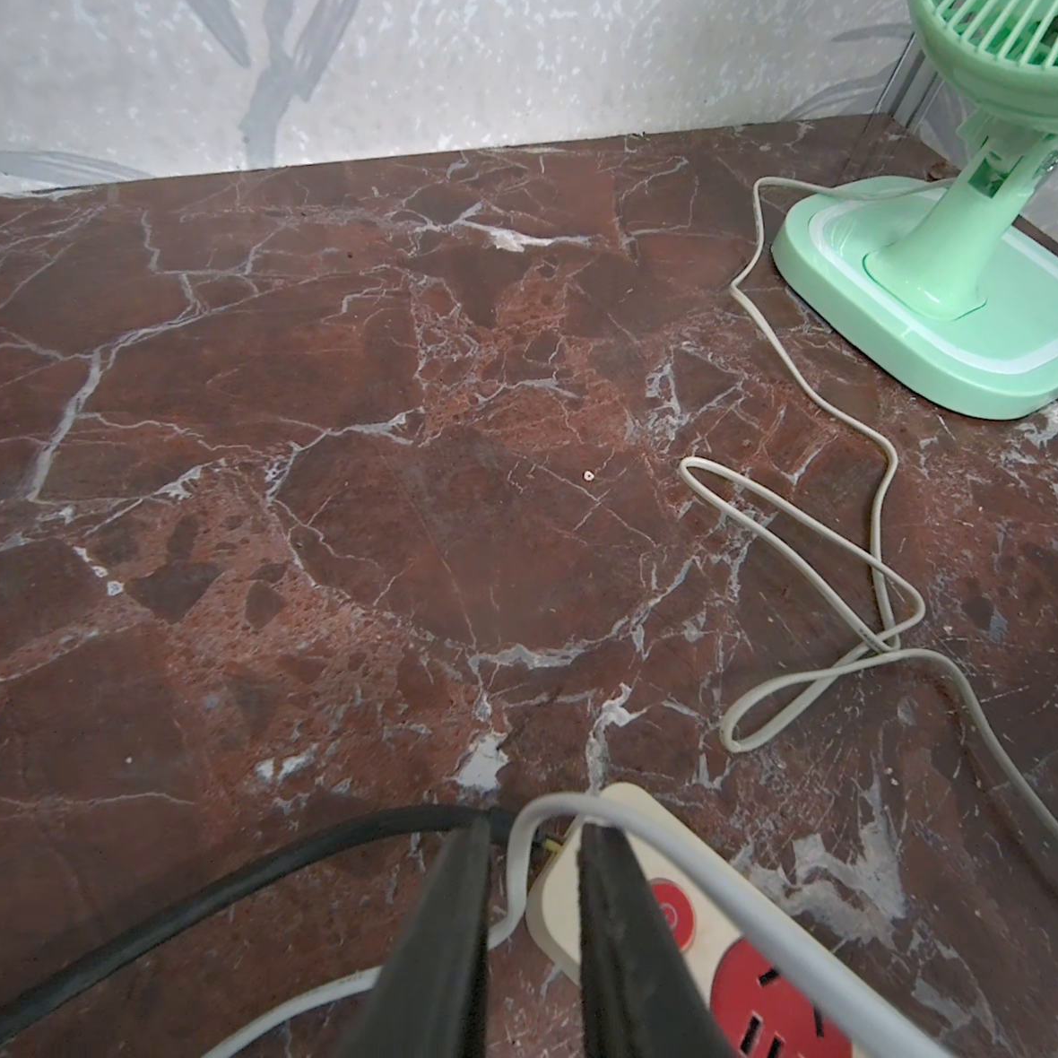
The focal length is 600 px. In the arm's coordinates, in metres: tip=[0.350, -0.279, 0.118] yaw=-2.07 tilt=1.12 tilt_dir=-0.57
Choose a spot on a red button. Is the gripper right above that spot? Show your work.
Red button: at (677, 895)
Spot straight below the gripper: (483, 927)
Error right in the image ≈ 0.049 m
Error up in the image ≈ 0.004 m
Image right, in the arm's axes = (cos(yaw), sin(yaw)) = (cos(-2.07), sin(-2.07)) = (-0.479, -0.878)
Image up, in the arm's axes = (-sin(yaw), cos(yaw)) = (0.878, -0.479)
Move = error right × image right + error up × image up = 0.049 × (-0.479, -0.878) + 0.004 × (0.878, -0.479) = (-0.020, -0.045) m
New position = tip + move = (0.350, -0.279) + (-0.020, -0.045) = (0.330, -0.324) m
Length of the move = √((-0.020)² + (-0.045)²) = 0.049 m
Lined up (within 0.02 m)? 0.049 ≥ 0.02, so no
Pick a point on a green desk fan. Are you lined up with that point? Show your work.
Green desk fan: at (970, 312)
Spot straight below the gripper: (483, 927)
Error right in the image ≈ 0.281 m
Error up in the image ≈ 0.295 m
Image right, in the arm's axes = (cos(yaw), sin(yaw)) = (cos(-2.07), sin(-2.07)) = (-0.479, -0.878)
Image up, in the arm's axes = (-sin(yaw), cos(yaw)) = (0.878, -0.479)
Move = error right × image right + error up × image up = 0.281 × (-0.479, -0.878) + 0.295 × (0.878, -0.479) = (0.124, -0.388) m
New position = tip + move = (0.350, -0.279) + (0.124, -0.388) = (0.474, -0.667) m
Length of the move = √(0.124² + (-0.388)²) = 0.407 m
Lined up (within 0.02 m)? 0.407 ≥ 0.02, so no
